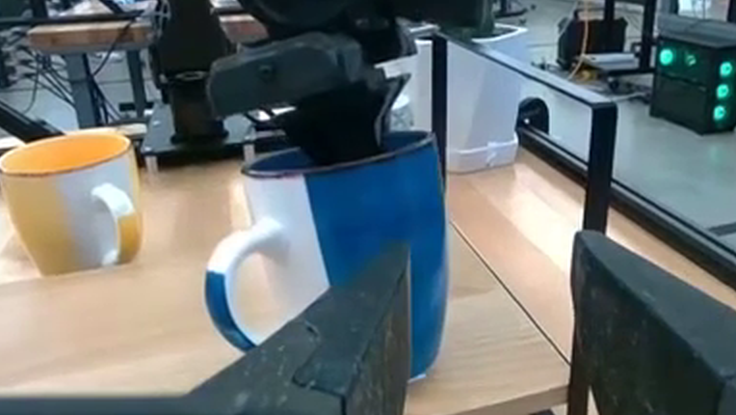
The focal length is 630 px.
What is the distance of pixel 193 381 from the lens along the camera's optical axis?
1.022ft

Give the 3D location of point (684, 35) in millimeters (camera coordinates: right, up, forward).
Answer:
(2070, 1116, 3831)

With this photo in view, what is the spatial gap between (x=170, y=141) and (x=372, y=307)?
72.7 centimetres

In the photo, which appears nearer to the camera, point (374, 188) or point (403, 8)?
point (374, 188)

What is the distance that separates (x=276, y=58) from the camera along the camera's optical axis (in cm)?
23.7

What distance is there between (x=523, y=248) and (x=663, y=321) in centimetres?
46.1

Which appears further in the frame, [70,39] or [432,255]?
[70,39]

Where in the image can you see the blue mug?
(368, 251)

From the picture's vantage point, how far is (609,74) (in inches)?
198.07

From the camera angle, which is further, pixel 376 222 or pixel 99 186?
pixel 99 186

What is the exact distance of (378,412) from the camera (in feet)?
0.26

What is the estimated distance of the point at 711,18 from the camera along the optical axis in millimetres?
4219

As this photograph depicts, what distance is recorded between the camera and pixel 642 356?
0.243ft

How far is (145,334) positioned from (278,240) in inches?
5.29

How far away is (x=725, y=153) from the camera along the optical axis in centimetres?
360.7

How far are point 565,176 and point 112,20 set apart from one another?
214.4 cm

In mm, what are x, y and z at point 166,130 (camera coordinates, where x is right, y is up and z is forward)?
(-245, 96, 788)

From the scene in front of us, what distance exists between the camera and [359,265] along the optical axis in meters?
0.26
